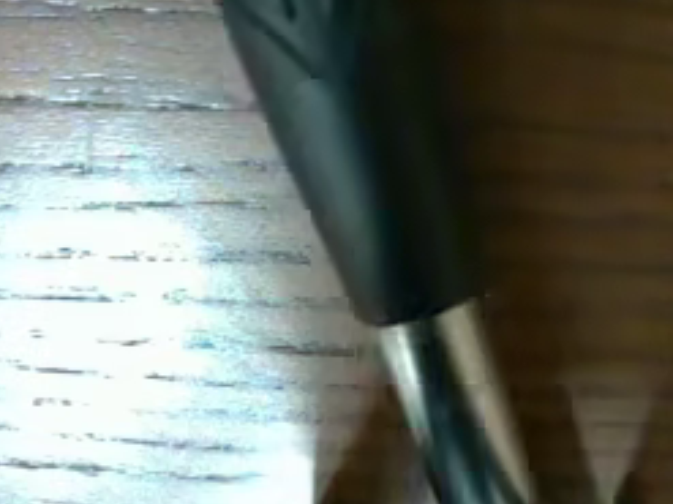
Camera-to-point [480, 172] range?
Answer:
Approx. 7.8 cm
Could you estimate how far point [309, 453] is from the camera?
Answer:
Approx. 9.3 cm
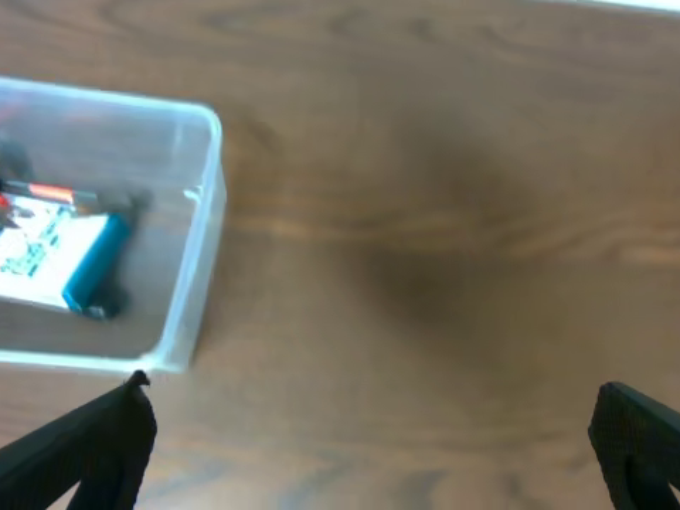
Camera-to-point [327, 133] range?
Answer:
Approx. 45.2 cm
Could you estimate how far point [408, 387] is from the camera?
Answer:
Approx. 36.4 cm
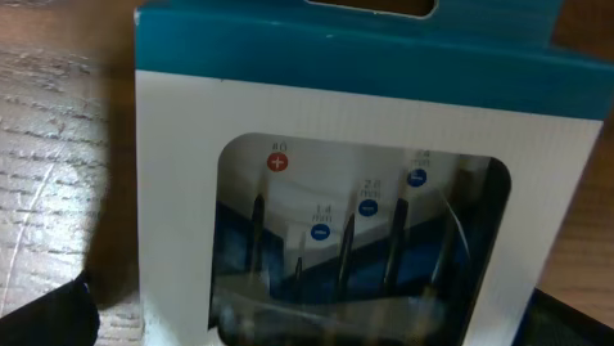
Camera-to-point [303, 183] range?
Answer:
Approx. 8.2 cm
Could you estimate how far point [135, 268] is from the camera?
Answer:
Approx. 9.8 cm
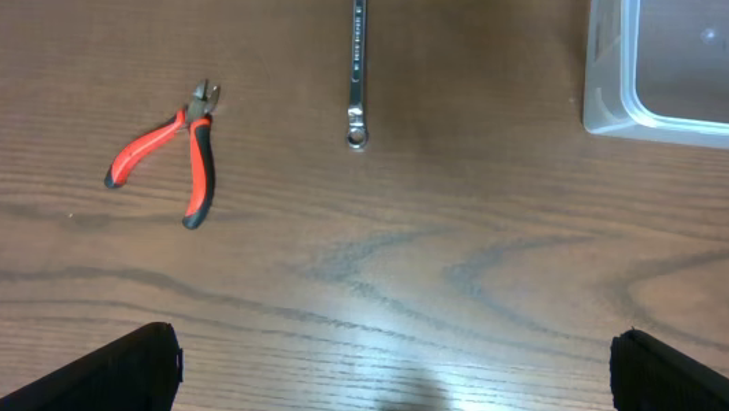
Camera-to-point [30, 100] range?
Answer:
Approx. 36.6 cm
Could you estimate how far point [228, 36] is from the camera?
Answer:
Approx. 34.6 cm
